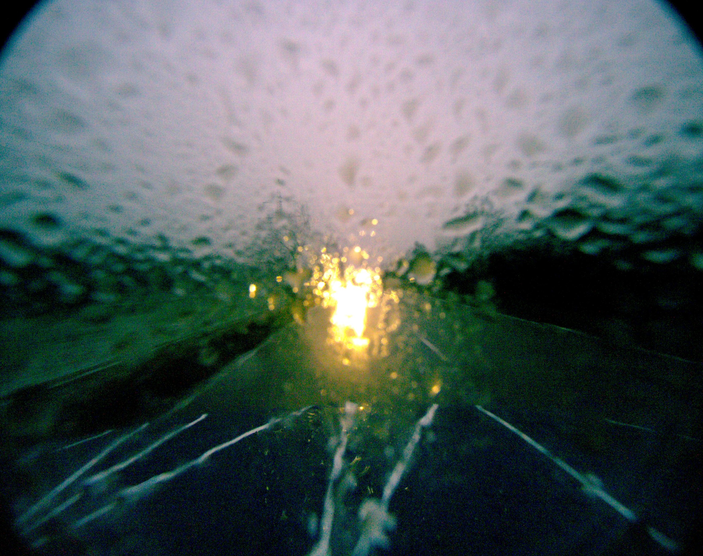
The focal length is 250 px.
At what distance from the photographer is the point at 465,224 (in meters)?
30.1

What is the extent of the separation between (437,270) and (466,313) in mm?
26798

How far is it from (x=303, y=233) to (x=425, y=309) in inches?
671

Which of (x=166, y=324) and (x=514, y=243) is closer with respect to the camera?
(x=514, y=243)

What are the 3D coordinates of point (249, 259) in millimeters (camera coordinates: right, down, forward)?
(-10409, -2146, 24965)

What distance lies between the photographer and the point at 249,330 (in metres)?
7.75

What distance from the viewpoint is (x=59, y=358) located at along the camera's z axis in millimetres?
14978

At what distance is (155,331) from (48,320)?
1018 inches

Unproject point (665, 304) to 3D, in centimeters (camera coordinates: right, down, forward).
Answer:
(1062, 81, 839)

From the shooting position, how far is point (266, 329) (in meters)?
8.17

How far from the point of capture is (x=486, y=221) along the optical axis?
1283 inches

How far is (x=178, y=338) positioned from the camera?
1983 centimetres

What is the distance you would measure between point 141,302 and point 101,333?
46177 mm

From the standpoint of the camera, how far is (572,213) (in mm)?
12167

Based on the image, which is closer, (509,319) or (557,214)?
(509,319)

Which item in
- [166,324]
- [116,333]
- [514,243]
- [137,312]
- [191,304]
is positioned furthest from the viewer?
[191,304]

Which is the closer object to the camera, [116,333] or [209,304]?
[116,333]

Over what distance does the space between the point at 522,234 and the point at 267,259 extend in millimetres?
20408

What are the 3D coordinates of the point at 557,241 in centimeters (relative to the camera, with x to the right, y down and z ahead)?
(1135, -216, 1368)

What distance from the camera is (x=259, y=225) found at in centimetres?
2411

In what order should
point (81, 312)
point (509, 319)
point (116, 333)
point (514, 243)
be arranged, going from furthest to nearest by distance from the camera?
point (81, 312)
point (116, 333)
point (514, 243)
point (509, 319)

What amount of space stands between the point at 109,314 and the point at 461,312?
5361cm

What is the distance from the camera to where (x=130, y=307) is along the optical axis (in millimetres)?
50877
